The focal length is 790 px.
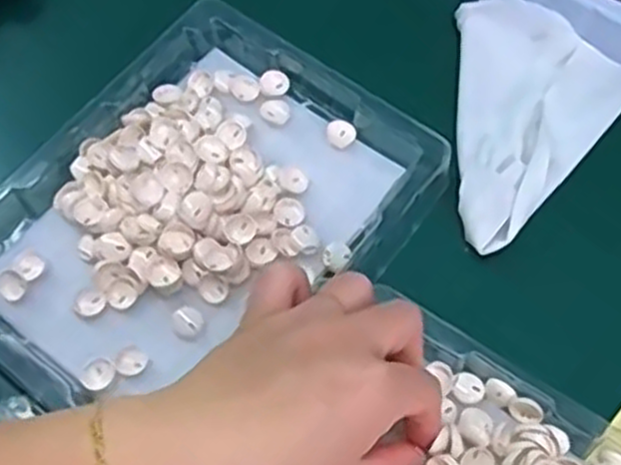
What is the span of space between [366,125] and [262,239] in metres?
0.09

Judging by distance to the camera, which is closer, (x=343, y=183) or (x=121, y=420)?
(x=121, y=420)

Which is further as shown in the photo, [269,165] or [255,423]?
[269,165]

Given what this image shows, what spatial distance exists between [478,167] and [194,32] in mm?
172

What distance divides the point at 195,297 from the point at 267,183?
0.226 ft

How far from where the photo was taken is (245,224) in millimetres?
388

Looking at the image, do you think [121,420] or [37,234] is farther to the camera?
[37,234]

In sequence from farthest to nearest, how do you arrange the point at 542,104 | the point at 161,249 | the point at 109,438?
1. the point at 542,104
2. the point at 161,249
3. the point at 109,438

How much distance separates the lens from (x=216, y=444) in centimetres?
26.1

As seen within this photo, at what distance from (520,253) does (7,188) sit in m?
0.28

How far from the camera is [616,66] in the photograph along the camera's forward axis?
0.45m

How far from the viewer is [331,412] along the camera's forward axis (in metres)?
0.27

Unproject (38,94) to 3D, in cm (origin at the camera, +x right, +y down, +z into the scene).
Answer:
(-16.8, -8.5, 49.8)

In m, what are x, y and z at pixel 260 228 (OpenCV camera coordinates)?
(-0.025, -0.002, 0.390)

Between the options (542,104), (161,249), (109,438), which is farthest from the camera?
(542,104)

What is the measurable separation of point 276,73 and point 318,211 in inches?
3.42

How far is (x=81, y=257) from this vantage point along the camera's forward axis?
39.4 centimetres

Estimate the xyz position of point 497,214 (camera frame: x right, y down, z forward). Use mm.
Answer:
(95, -9, 398)

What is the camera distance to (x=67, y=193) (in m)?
0.40

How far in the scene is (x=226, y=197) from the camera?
388 mm

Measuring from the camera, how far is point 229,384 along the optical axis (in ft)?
0.92

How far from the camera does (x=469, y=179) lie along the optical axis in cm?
40.7

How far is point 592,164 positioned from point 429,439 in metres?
0.21
